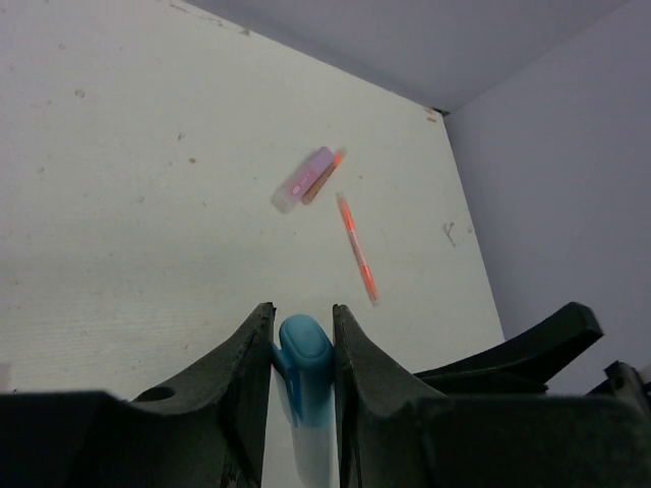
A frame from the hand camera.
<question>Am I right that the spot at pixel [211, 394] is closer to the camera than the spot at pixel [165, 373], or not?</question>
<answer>yes</answer>
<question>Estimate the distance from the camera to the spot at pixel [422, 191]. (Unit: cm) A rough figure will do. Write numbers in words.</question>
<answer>sixty-six centimetres</answer>
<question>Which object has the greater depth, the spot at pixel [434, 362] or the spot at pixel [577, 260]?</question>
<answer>the spot at pixel [577, 260]</answer>
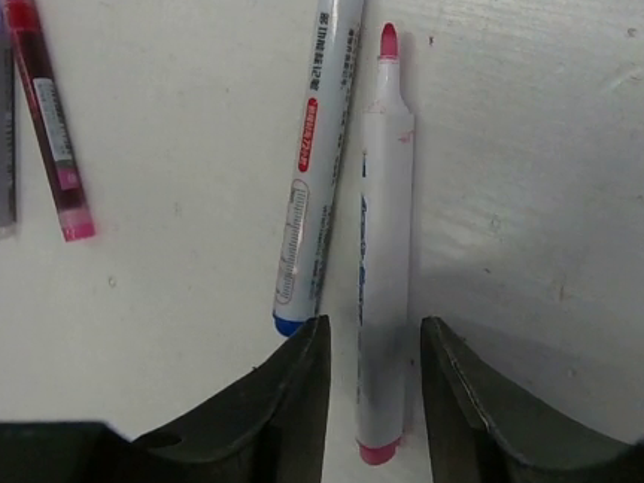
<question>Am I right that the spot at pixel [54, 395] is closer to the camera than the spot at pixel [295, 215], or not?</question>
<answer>no</answer>
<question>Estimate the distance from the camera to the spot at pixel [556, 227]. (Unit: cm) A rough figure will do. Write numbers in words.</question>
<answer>thirteen centimetres</answer>
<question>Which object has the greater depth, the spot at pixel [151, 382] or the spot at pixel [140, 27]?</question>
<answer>the spot at pixel [151, 382]</answer>
